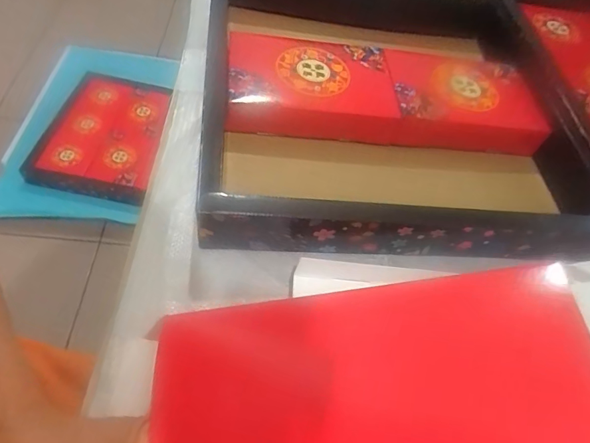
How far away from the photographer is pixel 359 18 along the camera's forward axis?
65.1cm

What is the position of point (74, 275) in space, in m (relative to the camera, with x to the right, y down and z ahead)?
(-0.550, 0.136, 1.073)

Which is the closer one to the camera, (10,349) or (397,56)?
(10,349)

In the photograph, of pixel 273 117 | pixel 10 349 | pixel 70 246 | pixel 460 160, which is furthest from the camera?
pixel 70 246

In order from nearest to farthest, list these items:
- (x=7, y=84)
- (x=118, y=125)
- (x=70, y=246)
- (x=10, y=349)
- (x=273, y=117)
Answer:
(x=10, y=349)
(x=273, y=117)
(x=70, y=246)
(x=118, y=125)
(x=7, y=84)

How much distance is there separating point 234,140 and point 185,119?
7.7cm

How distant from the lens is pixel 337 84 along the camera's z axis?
0.493 meters

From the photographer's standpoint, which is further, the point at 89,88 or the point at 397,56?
the point at 89,88

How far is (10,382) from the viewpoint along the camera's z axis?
0.697 feet

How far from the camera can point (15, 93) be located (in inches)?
63.17

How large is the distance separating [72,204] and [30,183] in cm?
14.7

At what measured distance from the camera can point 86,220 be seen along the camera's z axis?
1.121 metres

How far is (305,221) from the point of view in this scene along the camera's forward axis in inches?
14.24

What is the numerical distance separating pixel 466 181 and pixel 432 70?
15.0 cm

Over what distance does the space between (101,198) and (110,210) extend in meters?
0.045

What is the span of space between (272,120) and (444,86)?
0.222 m

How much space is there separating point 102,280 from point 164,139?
72.8cm

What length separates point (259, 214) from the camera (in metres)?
0.355

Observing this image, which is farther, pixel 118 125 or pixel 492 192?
pixel 118 125

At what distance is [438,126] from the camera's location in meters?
0.494

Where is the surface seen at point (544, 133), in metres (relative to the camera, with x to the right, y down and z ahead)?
(0.303, -0.107, 0.520)

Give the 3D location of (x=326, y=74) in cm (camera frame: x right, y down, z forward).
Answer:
(3.7, -17.0, 50.3)

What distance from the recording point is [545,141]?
52.8 centimetres
